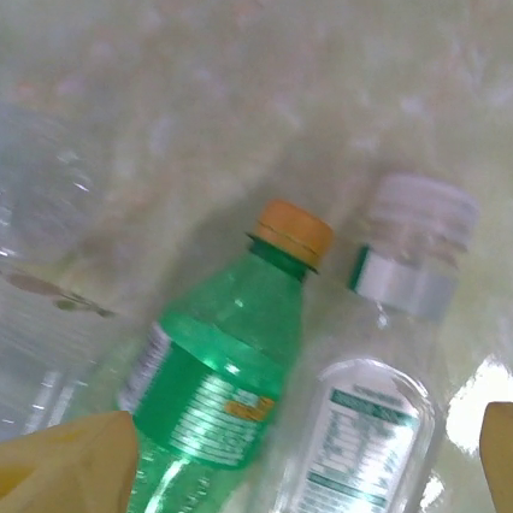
If I nudge the barcode away from the orange cap seen at (287, 225), which way does it travel in the photo, right or left?
Answer: left
If a waterline drawn on the image rose steadily from its bottom edge, which of the barcode or the orange cap seen at (287, 225) would it reach last?
Answer: the orange cap
If y counts upward from the bottom of the image, does min(y of the barcode, y of the orange cap seen at (287, 225)) equal the y of the barcode?
Answer: yes
If I tell someone standing where the camera is to look left of the barcode to find the orange cap seen at (287, 225), is that correct advice?
Answer: no
